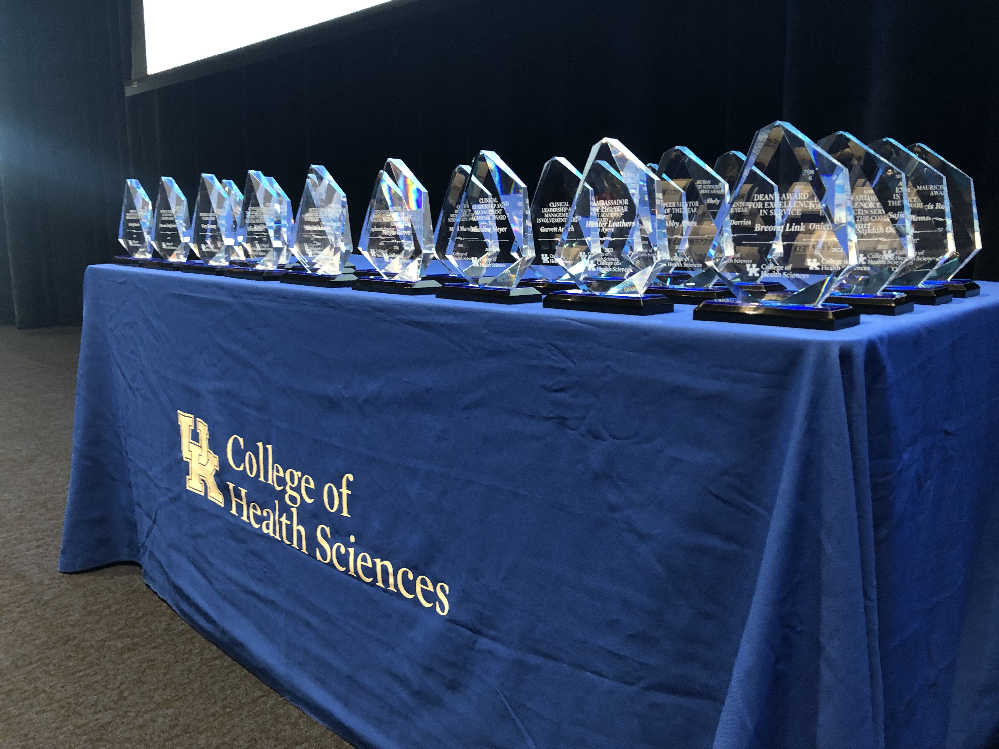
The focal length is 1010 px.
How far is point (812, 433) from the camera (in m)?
1.05
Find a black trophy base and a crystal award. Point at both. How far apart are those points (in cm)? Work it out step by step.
Black trophy base: pixel (779, 316), depth ≈ 113.5 cm
Crystal award: pixel (796, 235), depth ≈ 117.4 cm
Offset in the image plane ≈ 10.1 cm
Depth offset = 117.4 − 113.5 = 3.9 cm
Total distance = √(offset in the image plane² + depth offset²) = √(10.1² + 3.9²) = 10.8 cm
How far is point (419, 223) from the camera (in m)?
1.60
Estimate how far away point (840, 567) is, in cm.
103.5
